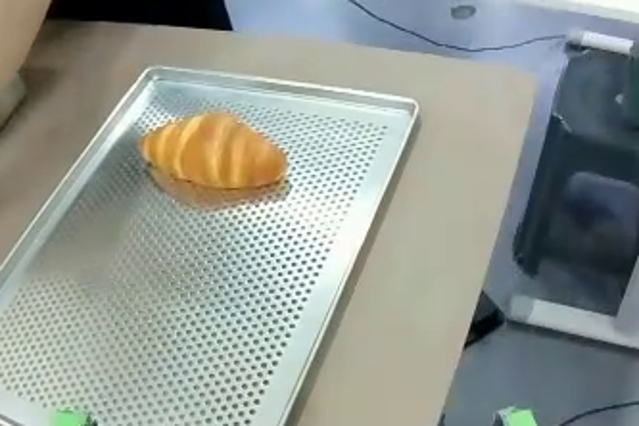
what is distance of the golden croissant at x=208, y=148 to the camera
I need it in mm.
Maybe 592mm.

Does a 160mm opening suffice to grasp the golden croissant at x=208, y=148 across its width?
yes

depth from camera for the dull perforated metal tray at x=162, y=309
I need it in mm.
Roughly 548mm from the viewpoint.

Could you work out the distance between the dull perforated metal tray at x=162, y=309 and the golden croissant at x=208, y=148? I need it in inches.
It's about 5.7in.

